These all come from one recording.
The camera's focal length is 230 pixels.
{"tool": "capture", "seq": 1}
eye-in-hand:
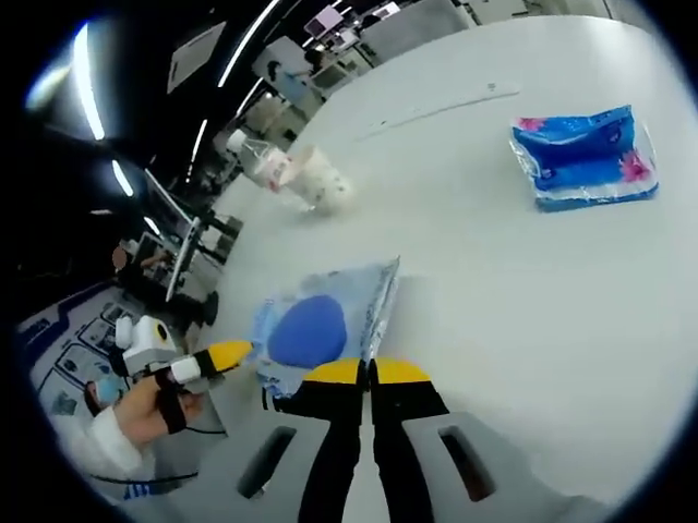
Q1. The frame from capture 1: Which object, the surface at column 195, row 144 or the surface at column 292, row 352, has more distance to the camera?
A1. The surface at column 195, row 144

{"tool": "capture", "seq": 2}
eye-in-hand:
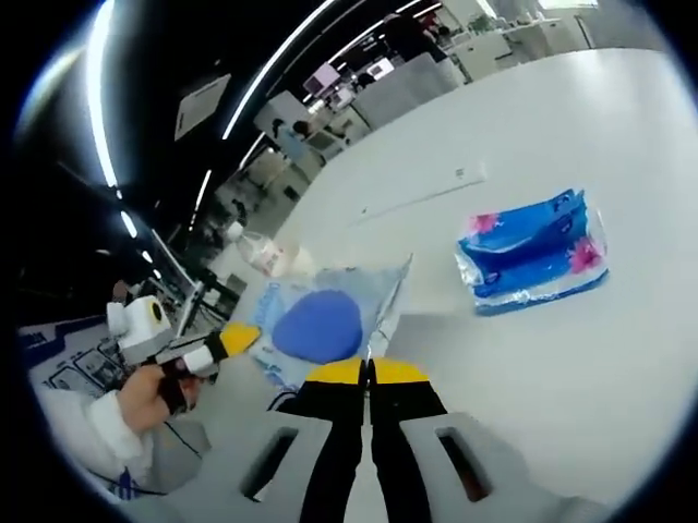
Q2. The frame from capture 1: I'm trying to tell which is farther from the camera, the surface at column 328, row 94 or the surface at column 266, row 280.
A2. The surface at column 328, row 94

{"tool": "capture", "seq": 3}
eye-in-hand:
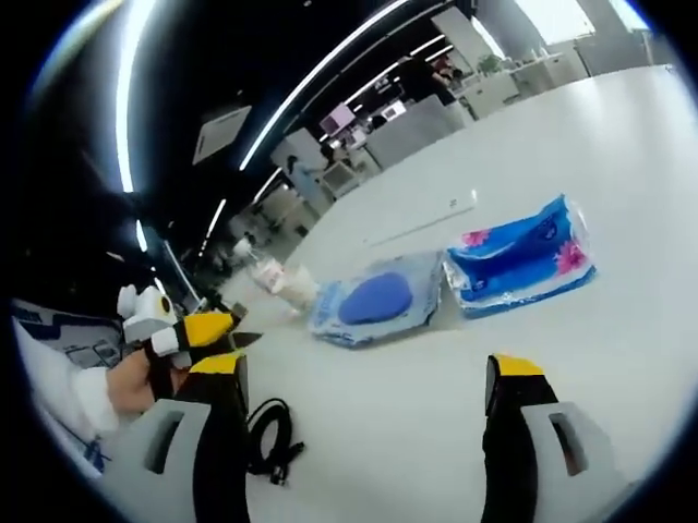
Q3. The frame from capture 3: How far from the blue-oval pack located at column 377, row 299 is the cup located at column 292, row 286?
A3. 13.3 centimetres

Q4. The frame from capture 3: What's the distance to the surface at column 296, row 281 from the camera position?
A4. 33.3 centimetres

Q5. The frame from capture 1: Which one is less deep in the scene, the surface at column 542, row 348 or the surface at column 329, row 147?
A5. The surface at column 542, row 348

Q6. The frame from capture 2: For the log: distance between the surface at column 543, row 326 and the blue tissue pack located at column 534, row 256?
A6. 6.1 centimetres

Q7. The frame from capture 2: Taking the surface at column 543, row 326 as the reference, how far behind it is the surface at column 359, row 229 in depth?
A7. 29.2 centimetres

